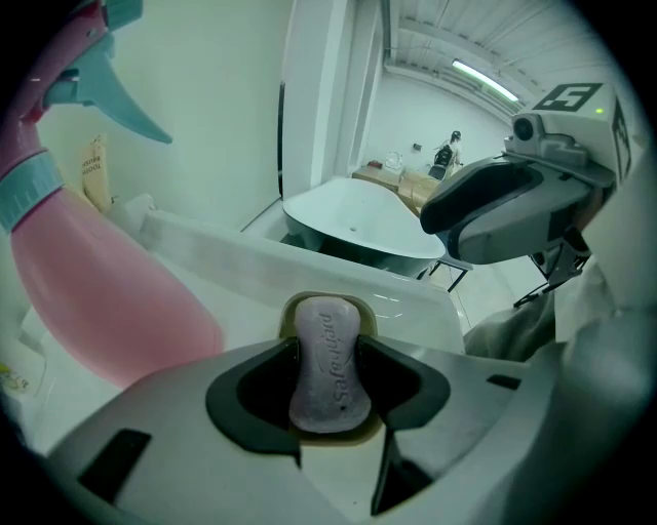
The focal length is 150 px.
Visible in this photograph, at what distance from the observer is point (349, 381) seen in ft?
0.25

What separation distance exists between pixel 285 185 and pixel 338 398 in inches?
43.89

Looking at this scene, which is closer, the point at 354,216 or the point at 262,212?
the point at 262,212

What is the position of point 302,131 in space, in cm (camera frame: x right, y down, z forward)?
(-13.9, -73.9, 71.4)

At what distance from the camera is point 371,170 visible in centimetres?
163.2

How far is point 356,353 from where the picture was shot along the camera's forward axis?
8.8 cm

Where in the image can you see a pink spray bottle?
(97,298)

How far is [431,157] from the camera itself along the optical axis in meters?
2.71

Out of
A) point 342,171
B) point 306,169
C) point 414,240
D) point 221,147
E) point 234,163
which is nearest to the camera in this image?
point 221,147

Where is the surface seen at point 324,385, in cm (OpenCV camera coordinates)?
(-0.1, 7.1, 7.6)

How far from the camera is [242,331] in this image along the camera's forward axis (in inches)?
4.49

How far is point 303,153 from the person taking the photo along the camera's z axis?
2.632ft

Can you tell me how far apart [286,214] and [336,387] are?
0.49 m

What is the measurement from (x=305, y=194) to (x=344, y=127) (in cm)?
123.0

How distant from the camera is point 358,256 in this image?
0.42 metres

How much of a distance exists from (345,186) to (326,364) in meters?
1.46

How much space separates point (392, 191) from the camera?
4.581ft

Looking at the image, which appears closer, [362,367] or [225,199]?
[362,367]
